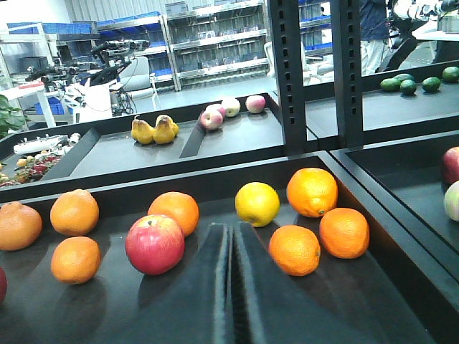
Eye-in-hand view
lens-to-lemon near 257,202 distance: 644 mm
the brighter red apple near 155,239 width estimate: 94 mm
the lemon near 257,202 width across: 82 mm
